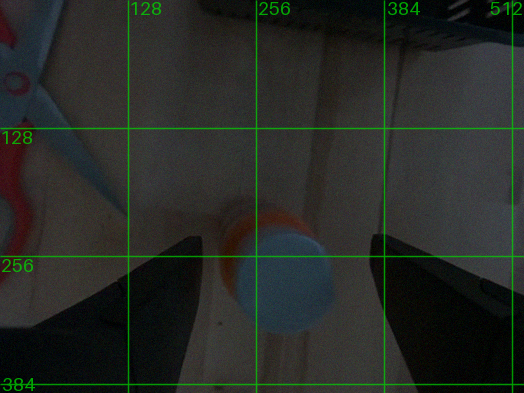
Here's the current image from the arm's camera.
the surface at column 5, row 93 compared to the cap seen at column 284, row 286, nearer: The cap seen at column 284, row 286
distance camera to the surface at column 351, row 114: 0.19 m
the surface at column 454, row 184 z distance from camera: 0.20 m
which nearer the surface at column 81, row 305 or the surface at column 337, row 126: The surface at column 81, row 305
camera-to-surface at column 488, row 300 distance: 0.07 m
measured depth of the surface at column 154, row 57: 0.18 m
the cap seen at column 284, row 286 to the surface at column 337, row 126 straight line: 0.12 m
